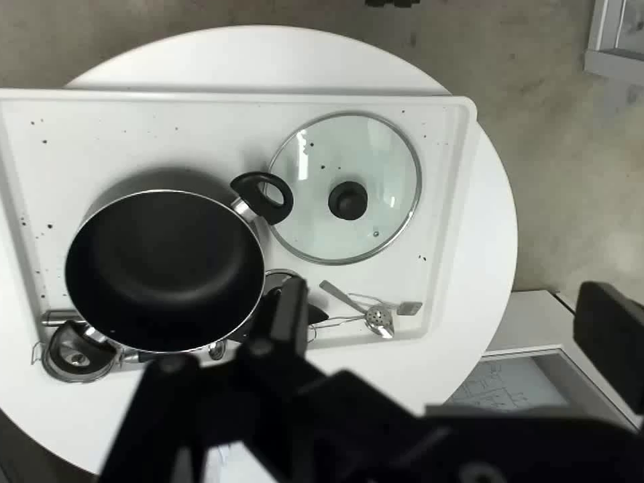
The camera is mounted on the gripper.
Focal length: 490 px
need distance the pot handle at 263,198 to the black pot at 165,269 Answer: 238mm
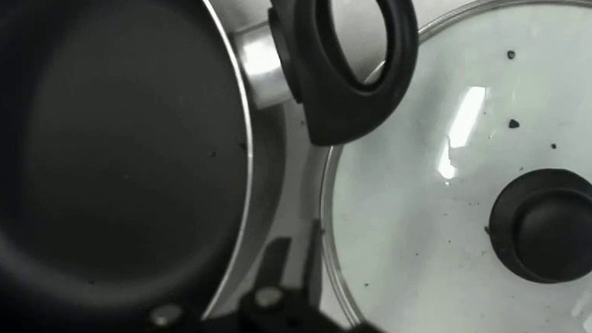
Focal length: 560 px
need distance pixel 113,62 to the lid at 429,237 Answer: 220mm
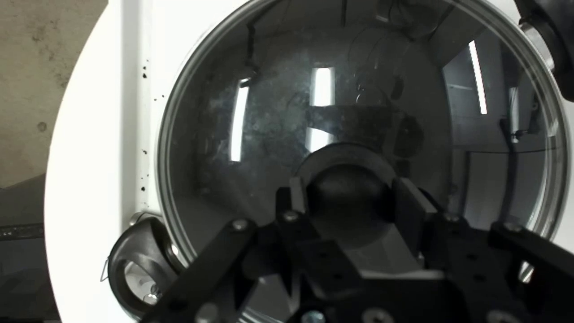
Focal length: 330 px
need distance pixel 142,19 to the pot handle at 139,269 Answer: 237mm
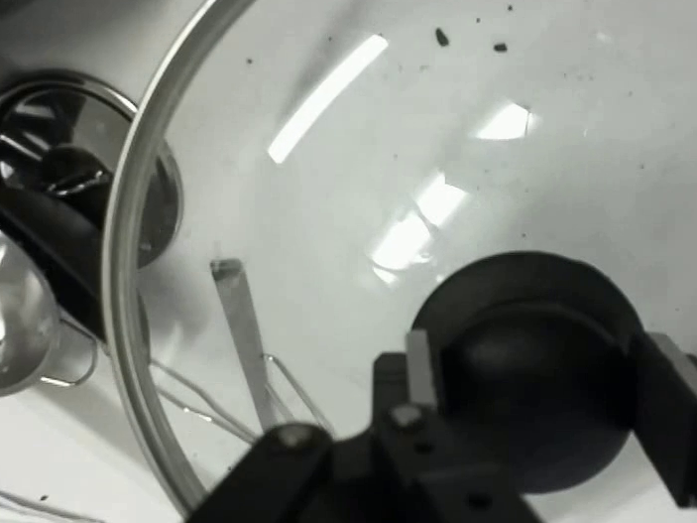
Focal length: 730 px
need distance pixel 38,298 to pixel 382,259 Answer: 152mm
